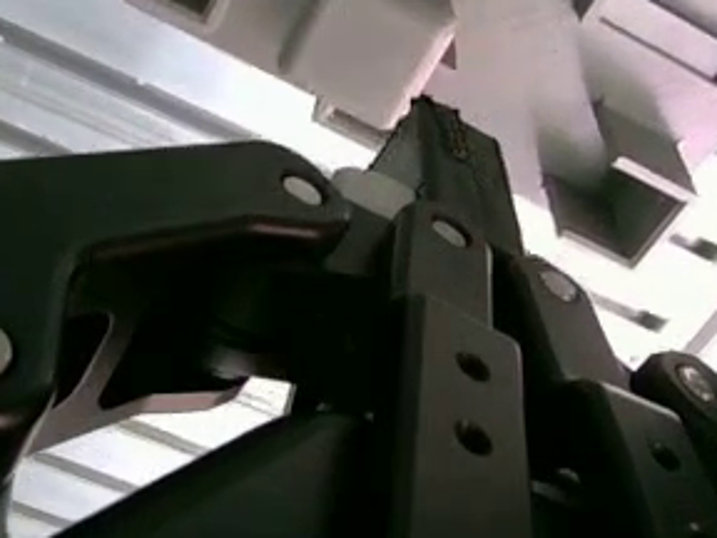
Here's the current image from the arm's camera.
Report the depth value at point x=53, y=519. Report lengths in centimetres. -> 49.0 centimetres.
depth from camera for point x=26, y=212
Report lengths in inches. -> 3.6 inches.
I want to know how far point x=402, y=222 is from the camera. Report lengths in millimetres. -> 124 millimetres.
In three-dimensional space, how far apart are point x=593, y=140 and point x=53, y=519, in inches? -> 12.6 inches.
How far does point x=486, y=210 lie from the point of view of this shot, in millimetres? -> 143 millimetres.
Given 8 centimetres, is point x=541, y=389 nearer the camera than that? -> No.
